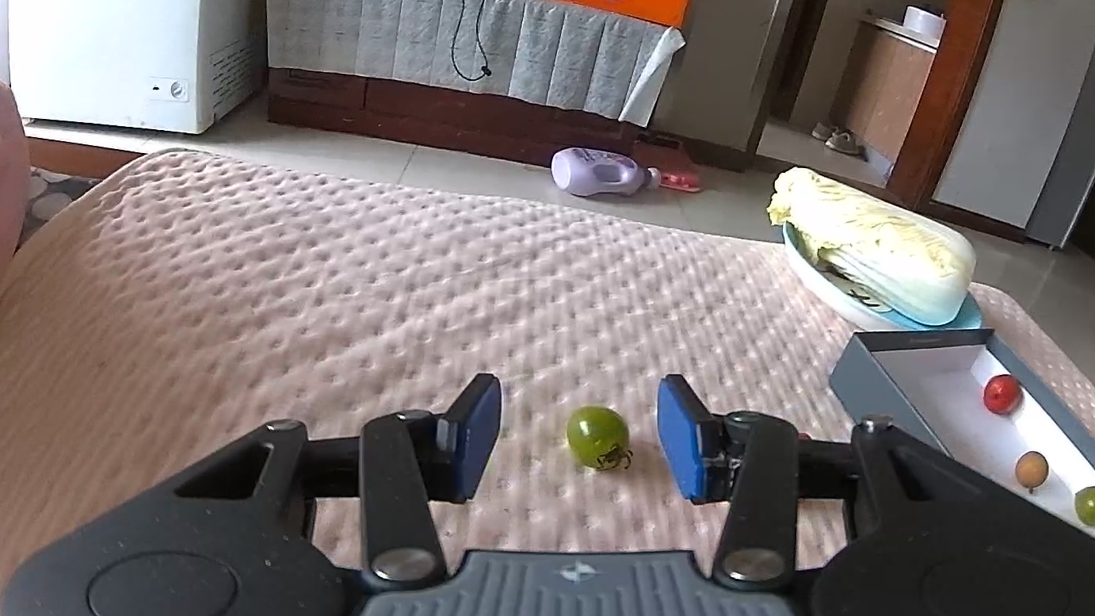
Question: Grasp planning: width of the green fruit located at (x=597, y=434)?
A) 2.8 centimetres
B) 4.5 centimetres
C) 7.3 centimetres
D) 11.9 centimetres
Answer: A

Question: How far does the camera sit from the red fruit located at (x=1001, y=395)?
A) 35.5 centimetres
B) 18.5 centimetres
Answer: A

